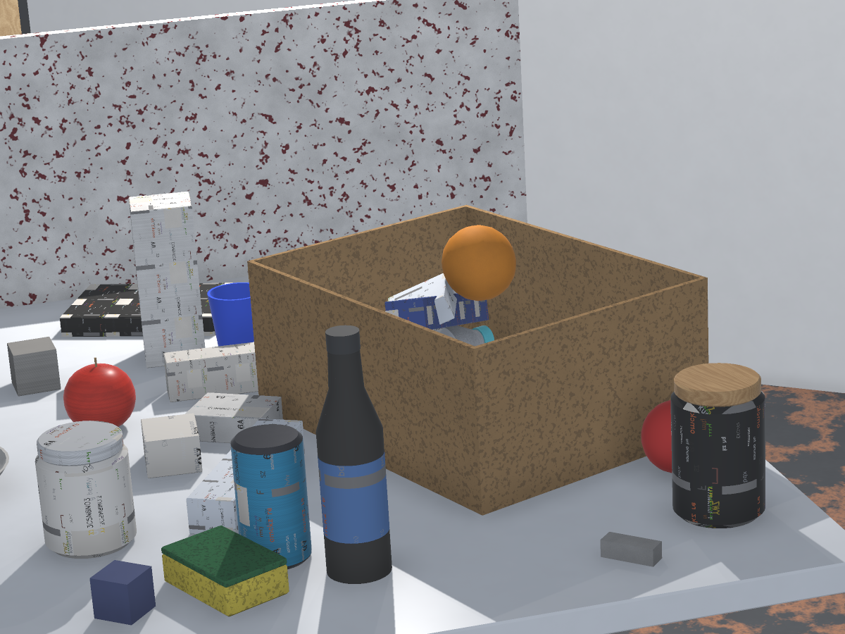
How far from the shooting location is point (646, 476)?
208.9 centimetres

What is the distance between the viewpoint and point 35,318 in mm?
2678

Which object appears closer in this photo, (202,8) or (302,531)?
(302,531)

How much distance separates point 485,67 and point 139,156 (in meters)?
0.47

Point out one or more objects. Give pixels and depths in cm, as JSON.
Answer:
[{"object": "box", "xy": [171, 445], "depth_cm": 214.8}, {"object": "can", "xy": [272, 490], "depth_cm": 190.0}]

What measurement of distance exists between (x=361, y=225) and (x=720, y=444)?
38.75 inches

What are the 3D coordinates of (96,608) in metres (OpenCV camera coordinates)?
(-0.287, 0.256, 1.853)

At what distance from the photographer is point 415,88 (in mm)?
2779

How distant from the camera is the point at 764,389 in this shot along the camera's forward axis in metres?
4.79

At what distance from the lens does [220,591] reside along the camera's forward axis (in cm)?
184.4

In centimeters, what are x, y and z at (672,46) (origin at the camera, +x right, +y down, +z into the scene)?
(55.2, -59.9, 465.4)

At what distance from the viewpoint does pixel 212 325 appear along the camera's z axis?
256.9 centimetres

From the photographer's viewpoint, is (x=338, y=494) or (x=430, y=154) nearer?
(x=338, y=494)

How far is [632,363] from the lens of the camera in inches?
82.53

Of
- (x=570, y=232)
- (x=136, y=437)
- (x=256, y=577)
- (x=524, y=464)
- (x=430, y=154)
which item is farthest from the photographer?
(x=570, y=232)

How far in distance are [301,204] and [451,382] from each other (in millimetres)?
825

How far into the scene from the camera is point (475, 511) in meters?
2.03

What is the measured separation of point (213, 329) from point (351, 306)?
0.48 metres
